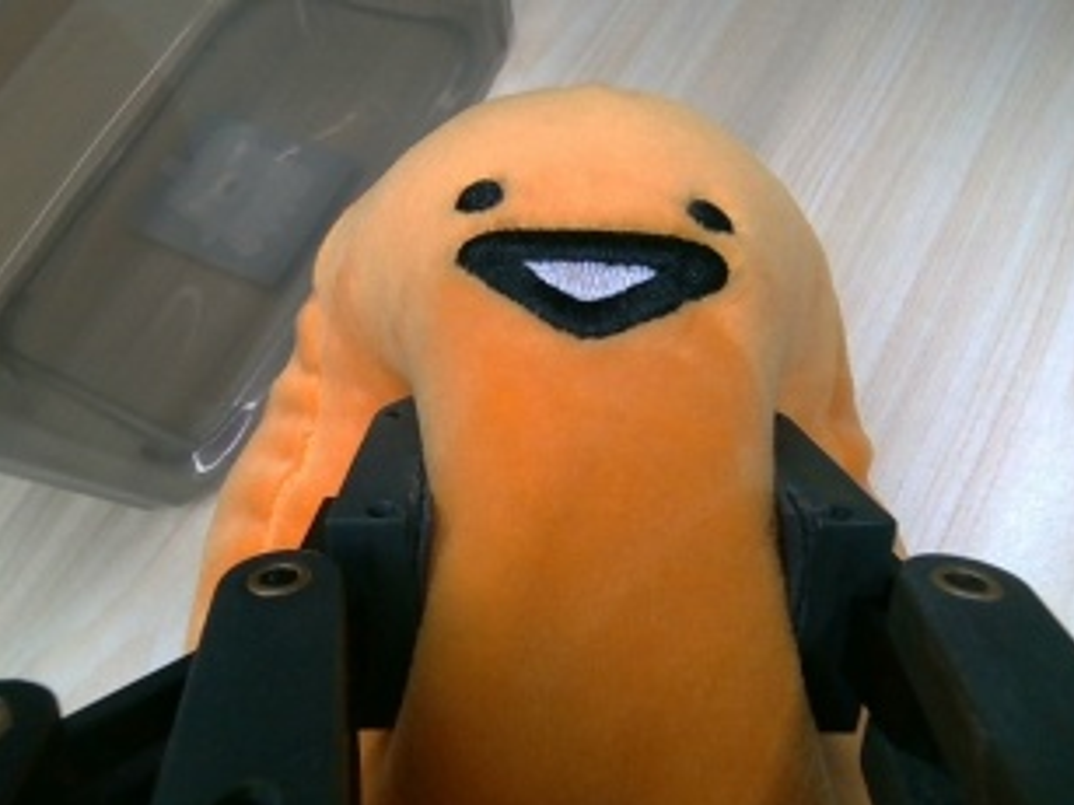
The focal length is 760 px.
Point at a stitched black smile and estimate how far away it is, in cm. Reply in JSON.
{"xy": [599, 281], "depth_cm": 9.1}
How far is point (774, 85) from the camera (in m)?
0.222
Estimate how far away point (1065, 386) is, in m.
0.175
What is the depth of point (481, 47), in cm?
25.3
